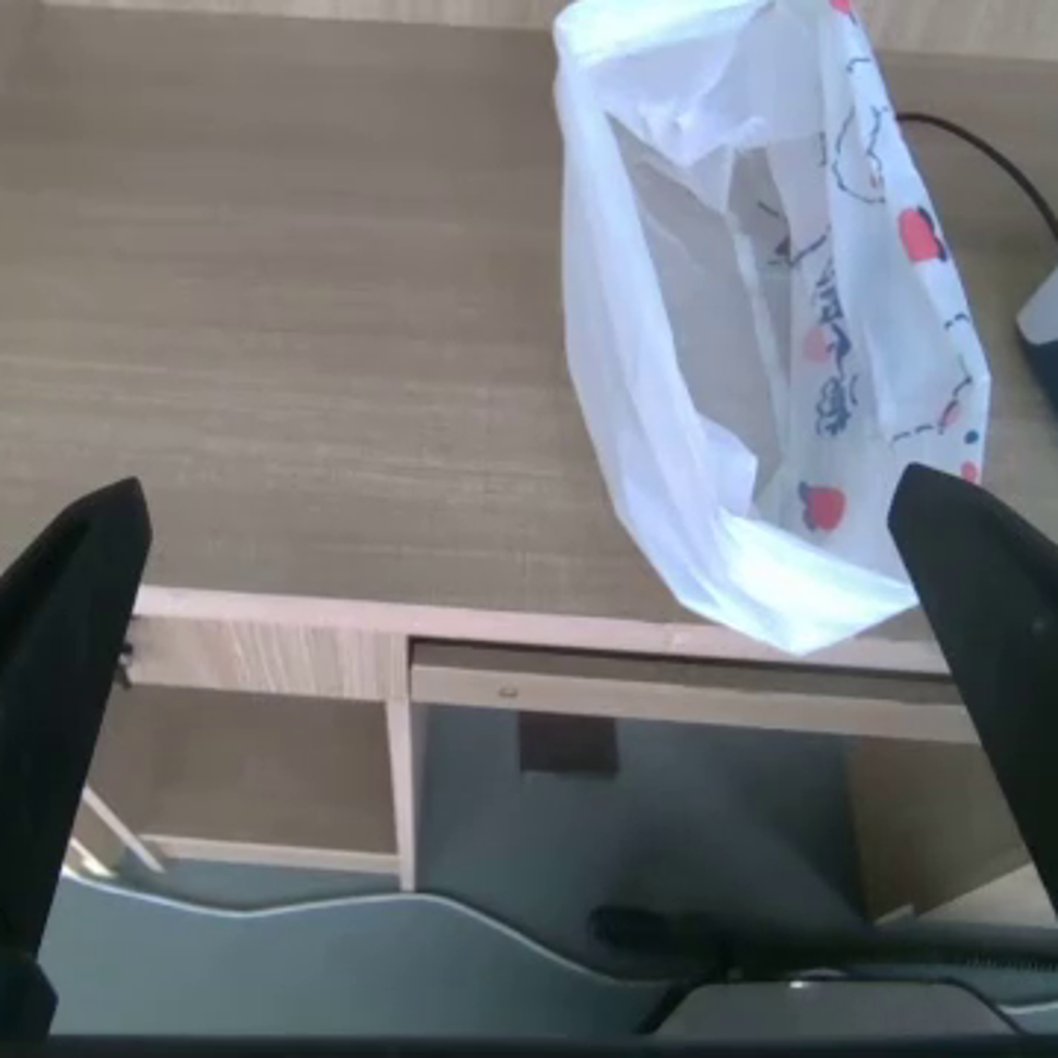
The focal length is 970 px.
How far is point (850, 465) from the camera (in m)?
0.451
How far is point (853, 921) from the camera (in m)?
1.024
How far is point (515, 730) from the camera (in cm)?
114.2
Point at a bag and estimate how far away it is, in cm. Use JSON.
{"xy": [777, 324], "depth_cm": 52.6}
